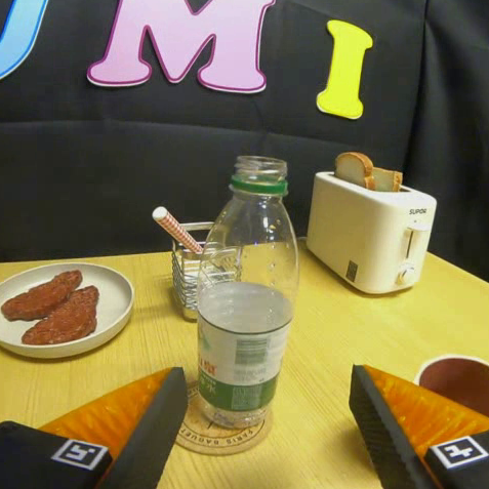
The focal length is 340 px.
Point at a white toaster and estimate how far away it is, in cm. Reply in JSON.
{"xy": [369, 226], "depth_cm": 45.4}
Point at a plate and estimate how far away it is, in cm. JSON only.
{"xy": [99, 277], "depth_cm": 41.4}
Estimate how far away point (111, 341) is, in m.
0.315
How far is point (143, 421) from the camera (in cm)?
9.0
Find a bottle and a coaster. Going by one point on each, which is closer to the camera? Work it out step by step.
Bottle: at (250, 251), depth ~ 16.9 cm
Coaster: at (205, 438), depth ~ 20.9 cm
Depths: 16.9 < 20.9
Closer to the camera: bottle
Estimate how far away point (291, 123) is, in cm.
70.3
